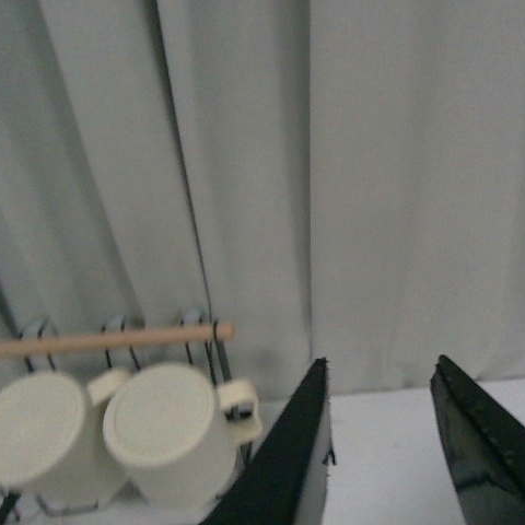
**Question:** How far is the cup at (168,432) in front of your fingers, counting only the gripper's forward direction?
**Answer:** approx. 4.2 in

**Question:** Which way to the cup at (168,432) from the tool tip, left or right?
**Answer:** left

